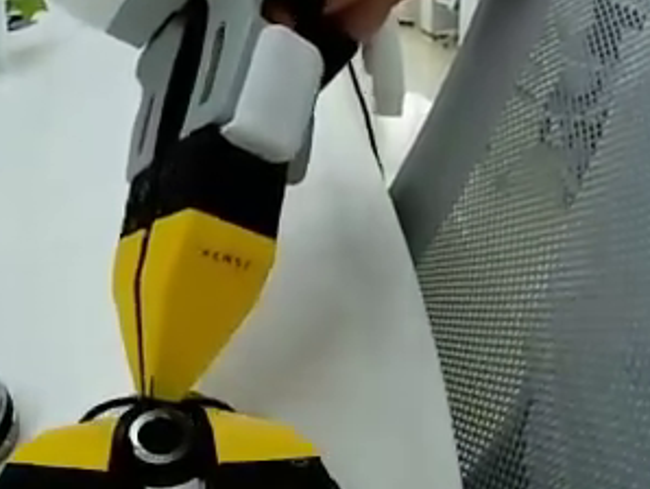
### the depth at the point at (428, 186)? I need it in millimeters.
271 millimeters

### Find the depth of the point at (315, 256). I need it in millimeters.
227 millimeters

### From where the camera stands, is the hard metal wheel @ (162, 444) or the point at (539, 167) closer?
the hard metal wheel @ (162, 444)

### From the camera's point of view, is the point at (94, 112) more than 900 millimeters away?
no

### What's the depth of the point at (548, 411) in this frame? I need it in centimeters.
15.9 centimeters

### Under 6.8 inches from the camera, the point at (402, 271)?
no

